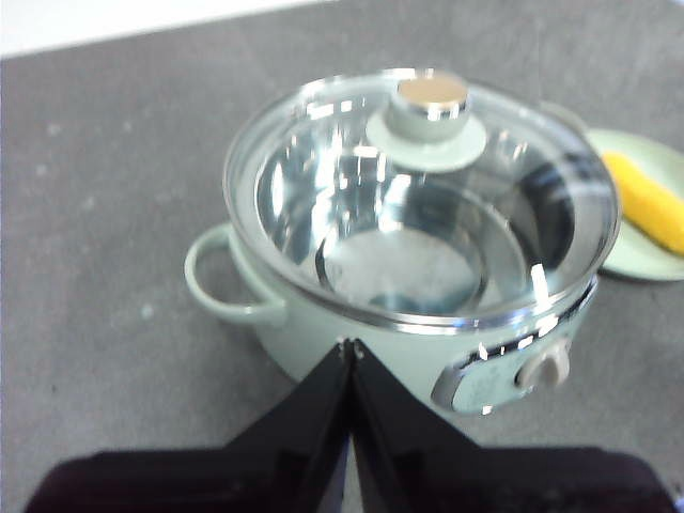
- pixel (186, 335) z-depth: 39.0 cm
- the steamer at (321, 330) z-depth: 26.1 cm
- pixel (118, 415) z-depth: 34.9 cm
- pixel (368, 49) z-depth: 66.4 cm
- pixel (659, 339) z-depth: 39.3 cm
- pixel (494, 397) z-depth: 29.7 cm
